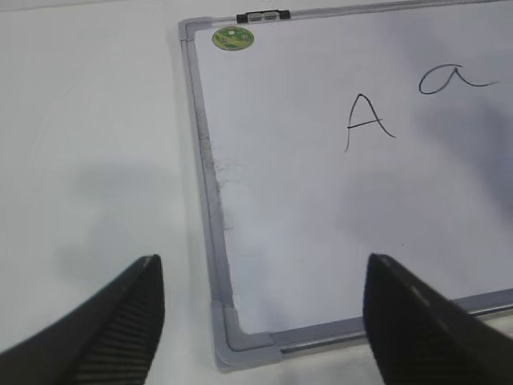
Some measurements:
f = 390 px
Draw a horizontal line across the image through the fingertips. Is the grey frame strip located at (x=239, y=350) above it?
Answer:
No.
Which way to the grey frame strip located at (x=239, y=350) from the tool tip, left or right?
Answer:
Left.
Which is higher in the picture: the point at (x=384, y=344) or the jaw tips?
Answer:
The jaw tips.
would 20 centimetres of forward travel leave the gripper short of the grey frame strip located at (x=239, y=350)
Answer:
No.
